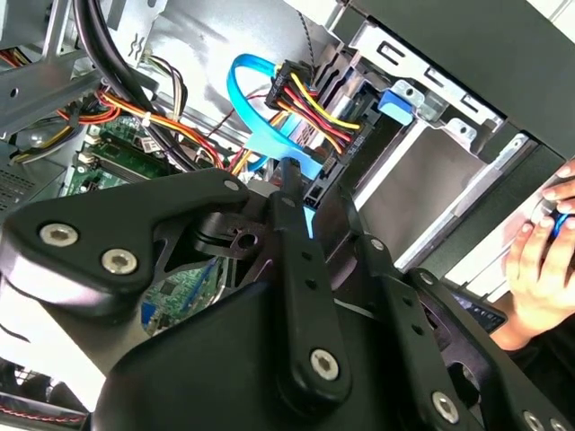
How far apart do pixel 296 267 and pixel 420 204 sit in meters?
0.189

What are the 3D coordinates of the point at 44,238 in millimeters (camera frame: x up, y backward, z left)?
(-5, -64, 44)

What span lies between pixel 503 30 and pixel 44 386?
0.421m

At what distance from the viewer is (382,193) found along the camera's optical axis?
0.313 meters

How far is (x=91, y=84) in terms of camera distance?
265mm

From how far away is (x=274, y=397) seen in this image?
6.3 centimetres

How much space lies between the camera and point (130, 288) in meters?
0.065

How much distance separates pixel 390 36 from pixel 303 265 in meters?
0.109

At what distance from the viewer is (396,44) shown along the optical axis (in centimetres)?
14.6

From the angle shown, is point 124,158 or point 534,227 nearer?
point 124,158

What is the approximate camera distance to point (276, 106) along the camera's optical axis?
181 mm

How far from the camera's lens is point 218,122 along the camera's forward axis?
0.335 m

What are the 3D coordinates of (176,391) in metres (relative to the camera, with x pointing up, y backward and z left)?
(-0.028, -0.056, 0.018)

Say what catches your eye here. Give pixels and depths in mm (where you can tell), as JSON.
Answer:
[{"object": "black power connector", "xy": [351, 143], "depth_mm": 176}, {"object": "blue flat cable", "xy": [235, 92]}]

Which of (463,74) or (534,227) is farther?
(534,227)

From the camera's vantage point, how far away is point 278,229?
10.2cm

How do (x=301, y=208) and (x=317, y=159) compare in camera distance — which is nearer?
(x=301, y=208)

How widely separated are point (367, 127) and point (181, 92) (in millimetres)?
153
